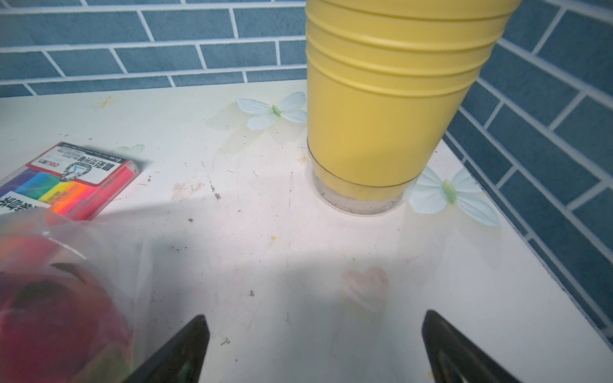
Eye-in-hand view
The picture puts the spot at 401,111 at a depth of 12 centimeters.
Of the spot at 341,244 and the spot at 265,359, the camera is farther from the spot at 341,244.
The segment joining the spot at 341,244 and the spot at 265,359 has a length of 10 centimeters.
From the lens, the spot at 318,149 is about 17 centimeters away.
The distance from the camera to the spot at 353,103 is 12 centimeters.
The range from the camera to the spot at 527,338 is 15 centimeters.
